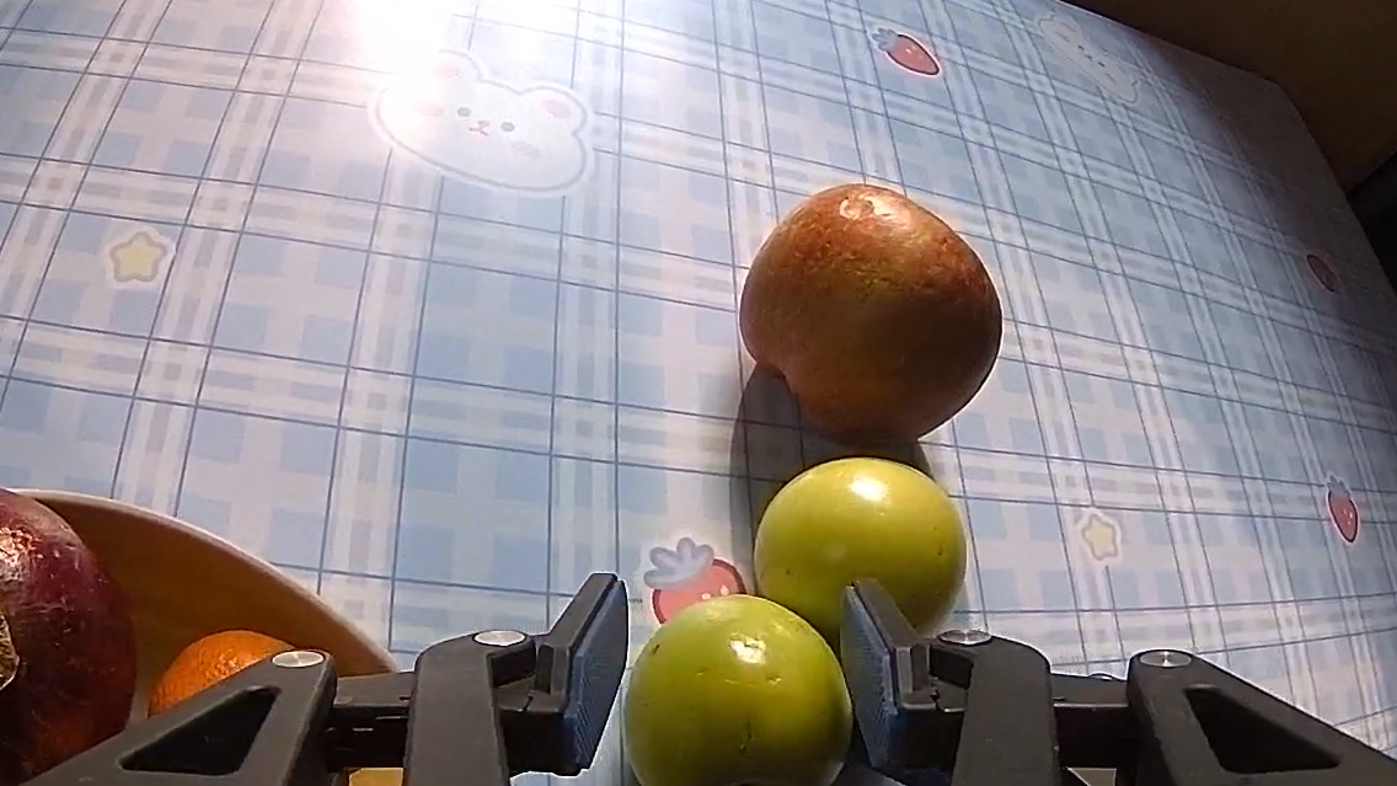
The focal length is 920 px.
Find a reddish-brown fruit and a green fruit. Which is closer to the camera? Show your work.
Reddish-brown fruit: pixel (867, 304), depth ≈ 20.6 cm
Green fruit: pixel (737, 704), depth ≈ 15.5 cm
Compare the depths: 15.5 < 20.6
Closer to the camera: green fruit
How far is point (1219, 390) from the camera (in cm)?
32.8
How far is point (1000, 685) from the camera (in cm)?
9.0
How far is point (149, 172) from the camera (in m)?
0.205
